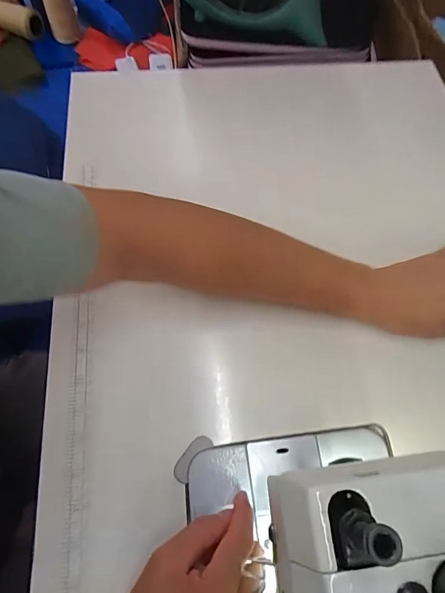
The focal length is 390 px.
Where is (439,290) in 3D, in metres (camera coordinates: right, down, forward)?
(0.207, -0.006, 0.359)

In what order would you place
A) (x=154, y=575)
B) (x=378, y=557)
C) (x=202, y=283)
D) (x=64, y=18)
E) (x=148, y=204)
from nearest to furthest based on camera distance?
1. (x=378, y=557)
2. (x=154, y=575)
3. (x=148, y=204)
4. (x=202, y=283)
5. (x=64, y=18)

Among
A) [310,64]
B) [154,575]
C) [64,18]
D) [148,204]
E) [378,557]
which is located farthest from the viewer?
[64,18]

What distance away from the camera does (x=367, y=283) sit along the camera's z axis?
361 mm

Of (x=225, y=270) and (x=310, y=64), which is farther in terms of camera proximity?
(x=310, y=64)

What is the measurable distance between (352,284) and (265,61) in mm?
403

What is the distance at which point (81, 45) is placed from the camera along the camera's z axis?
909 millimetres

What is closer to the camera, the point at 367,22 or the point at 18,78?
the point at 367,22

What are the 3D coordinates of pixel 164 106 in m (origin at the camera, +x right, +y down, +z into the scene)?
(-0.084, -0.280, 0.564)

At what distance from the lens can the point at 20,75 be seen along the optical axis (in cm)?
89.9

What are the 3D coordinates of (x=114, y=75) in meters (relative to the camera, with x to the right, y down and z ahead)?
(-0.152, -0.311, 0.541)

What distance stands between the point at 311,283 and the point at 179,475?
204mm

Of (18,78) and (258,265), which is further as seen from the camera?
(18,78)

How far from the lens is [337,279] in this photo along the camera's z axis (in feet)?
1.170

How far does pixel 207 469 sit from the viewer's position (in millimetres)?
334

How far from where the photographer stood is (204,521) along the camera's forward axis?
0.294 m

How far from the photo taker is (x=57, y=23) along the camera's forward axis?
2.940ft

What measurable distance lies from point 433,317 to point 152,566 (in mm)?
312

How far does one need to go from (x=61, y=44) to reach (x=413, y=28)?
78.7 cm

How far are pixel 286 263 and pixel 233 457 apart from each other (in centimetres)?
17.7

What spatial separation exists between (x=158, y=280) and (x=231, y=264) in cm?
6.7

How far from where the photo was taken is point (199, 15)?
597mm

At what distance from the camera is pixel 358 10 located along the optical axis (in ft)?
1.911
